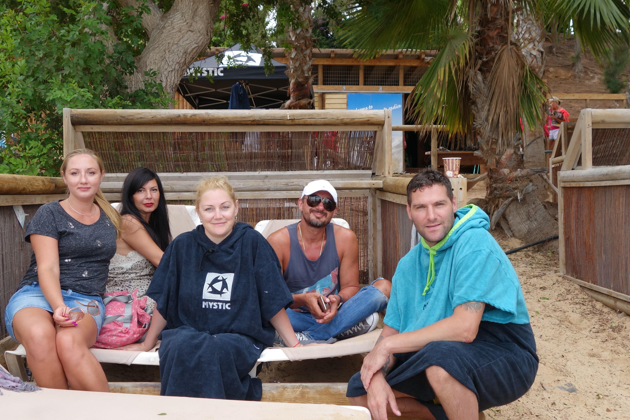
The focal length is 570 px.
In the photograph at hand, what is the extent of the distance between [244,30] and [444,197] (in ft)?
23.0

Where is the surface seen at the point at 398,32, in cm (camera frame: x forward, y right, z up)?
(616, 89, 188)

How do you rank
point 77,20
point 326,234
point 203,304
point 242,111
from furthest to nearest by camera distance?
1. point 77,20
2. point 242,111
3. point 326,234
4. point 203,304

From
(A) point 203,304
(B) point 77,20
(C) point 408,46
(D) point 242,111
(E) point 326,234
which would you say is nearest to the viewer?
(A) point 203,304

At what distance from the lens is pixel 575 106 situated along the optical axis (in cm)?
2127

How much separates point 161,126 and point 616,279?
3.64 m

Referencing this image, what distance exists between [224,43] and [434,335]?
24.6 feet

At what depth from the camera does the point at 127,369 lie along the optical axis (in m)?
3.72

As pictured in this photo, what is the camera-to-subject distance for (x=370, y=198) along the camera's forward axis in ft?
14.3

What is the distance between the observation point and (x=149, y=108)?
5.35m

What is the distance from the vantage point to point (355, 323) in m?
3.13

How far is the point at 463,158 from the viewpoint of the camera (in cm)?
1107

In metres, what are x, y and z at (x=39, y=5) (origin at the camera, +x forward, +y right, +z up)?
(4.81, -2.24, 1.66)

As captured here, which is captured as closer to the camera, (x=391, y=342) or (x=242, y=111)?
(x=391, y=342)

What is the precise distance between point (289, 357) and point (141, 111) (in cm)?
221

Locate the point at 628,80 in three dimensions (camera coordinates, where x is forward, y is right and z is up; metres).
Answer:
(6.41, 3.53, 1.46)

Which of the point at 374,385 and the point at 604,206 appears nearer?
the point at 374,385

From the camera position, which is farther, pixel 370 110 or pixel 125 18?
pixel 125 18

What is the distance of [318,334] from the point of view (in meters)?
3.20

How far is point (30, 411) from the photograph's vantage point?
2.14 meters

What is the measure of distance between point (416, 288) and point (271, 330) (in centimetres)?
77

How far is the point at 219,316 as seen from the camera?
279 centimetres

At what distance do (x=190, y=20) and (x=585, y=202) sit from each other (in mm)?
4173
